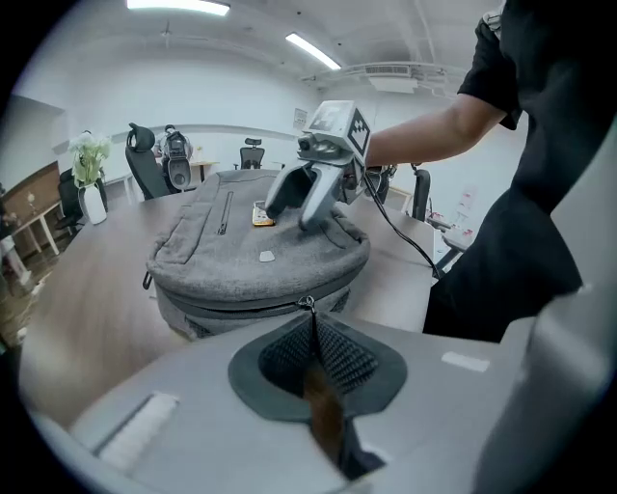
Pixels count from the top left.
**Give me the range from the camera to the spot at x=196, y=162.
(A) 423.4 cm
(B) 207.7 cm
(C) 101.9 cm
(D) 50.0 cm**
(B)

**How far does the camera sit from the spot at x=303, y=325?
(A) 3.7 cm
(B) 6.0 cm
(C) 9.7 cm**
(C)

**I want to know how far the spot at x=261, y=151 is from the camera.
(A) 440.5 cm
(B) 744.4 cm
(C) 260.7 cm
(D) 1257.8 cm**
(C)

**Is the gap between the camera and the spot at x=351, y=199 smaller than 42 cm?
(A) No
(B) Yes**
(B)

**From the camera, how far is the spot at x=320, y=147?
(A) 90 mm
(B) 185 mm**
(B)

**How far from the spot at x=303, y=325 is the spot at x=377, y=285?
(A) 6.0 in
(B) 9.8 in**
(A)

